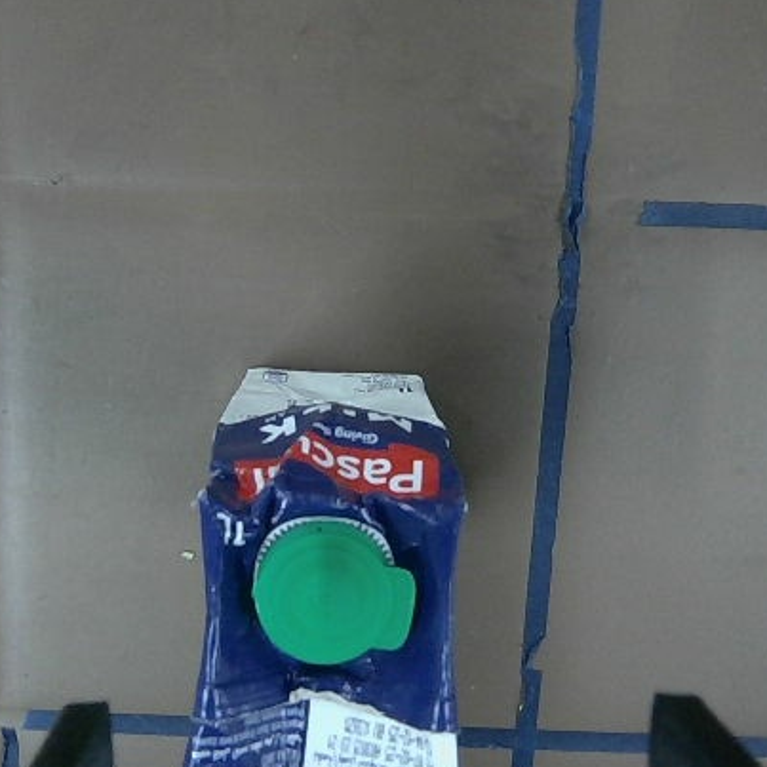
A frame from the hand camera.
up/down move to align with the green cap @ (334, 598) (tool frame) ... Up: 1.2 cm
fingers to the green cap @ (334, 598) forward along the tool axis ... 3.4 cm
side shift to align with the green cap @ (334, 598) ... Left: 0.7 cm
